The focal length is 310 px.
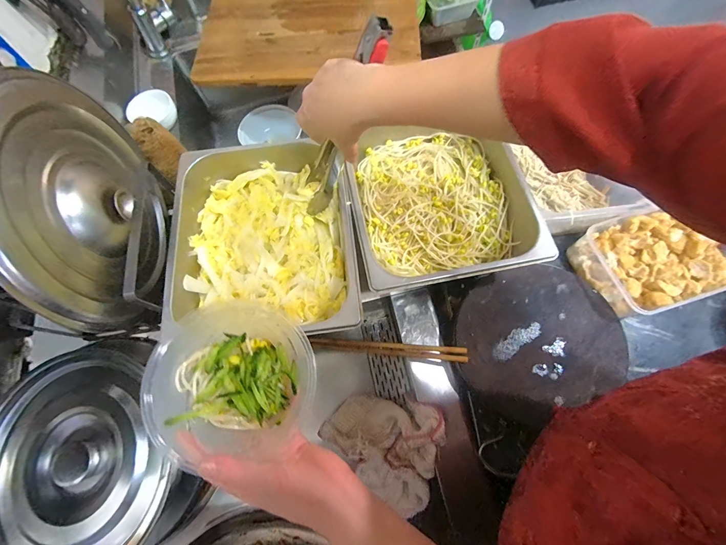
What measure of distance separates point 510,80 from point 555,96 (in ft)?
0.108

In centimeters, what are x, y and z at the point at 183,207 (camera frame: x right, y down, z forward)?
(-28.2, -10.3, 49.1)

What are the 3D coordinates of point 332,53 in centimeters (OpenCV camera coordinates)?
(-6.9, -49.8, 70.8)

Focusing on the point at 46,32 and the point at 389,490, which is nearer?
the point at 389,490

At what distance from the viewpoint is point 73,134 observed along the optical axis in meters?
0.385

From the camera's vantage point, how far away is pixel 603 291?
20.03 inches

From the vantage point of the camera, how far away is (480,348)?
0.494 m

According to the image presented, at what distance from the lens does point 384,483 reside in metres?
0.479

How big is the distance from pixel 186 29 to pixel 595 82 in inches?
55.11

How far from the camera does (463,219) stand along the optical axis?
53.0 cm

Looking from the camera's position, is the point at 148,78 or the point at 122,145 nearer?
the point at 122,145

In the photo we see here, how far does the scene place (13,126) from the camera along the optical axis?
1.054ft

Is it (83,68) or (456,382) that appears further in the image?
(83,68)

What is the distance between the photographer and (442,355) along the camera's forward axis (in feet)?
1.575

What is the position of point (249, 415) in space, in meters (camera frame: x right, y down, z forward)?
(-0.111, 0.140, 0.305)

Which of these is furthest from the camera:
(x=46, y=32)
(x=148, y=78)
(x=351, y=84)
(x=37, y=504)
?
(x=148, y=78)

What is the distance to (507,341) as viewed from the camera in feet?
1.628

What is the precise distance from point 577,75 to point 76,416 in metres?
0.663

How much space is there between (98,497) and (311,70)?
0.843 metres

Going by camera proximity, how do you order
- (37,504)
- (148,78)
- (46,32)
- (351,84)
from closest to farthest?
(351,84), (37,504), (46,32), (148,78)

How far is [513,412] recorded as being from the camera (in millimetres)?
468

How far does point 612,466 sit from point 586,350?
0.293 meters

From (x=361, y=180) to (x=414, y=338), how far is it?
31.0cm
